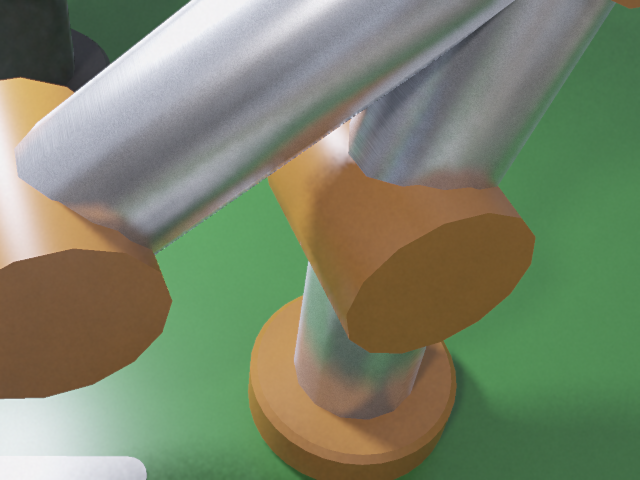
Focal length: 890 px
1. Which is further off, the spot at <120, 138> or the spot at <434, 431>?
the spot at <434, 431>
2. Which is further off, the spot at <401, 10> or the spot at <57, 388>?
the spot at <57, 388>
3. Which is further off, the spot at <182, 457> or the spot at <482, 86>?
the spot at <182, 457>
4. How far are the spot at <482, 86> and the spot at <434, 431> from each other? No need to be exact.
0.24 metres
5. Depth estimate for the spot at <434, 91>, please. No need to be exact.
0.35 metres
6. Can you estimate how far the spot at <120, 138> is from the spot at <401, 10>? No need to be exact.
0.11 metres
